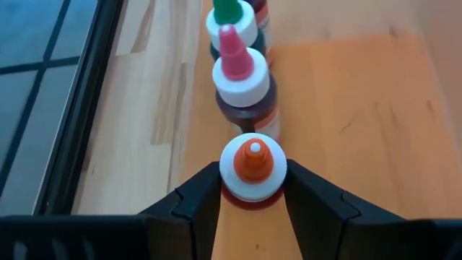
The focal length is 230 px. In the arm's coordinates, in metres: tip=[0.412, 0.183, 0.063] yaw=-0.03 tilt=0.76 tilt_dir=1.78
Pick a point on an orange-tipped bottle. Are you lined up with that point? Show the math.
Orange-tipped bottle: pixel (252, 167)
Going straight down, the gripper lands at: (254, 173)
Gap right in the picture ≈ 0.002 m
Gap up in the picture ≈ -0.004 m
Picture right, in the arm's axes = (cos(yaw), sin(yaw)) = (cos(-0.03), sin(-0.03)) = (1.000, -0.030)
Picture up, in the arm's axes = (-sin(yaw), cos(yaw)) = (0.030, 1.000)
Move = gap right × picture right + gap up × picture up = 0.002 × (1.000, -0.030) + (-0.004) × (0.030, 1.000) = (0.002, -0.004) m
Target = tip + move = (0.412, 0.183) + (0.002, -0.004) = (0.414, 0.179) m
Distance to move = √(0.002² + (-0.004)²) = 0.004 m
Lined up (within 0.02 m)? 0.004 < 0.02, so yes
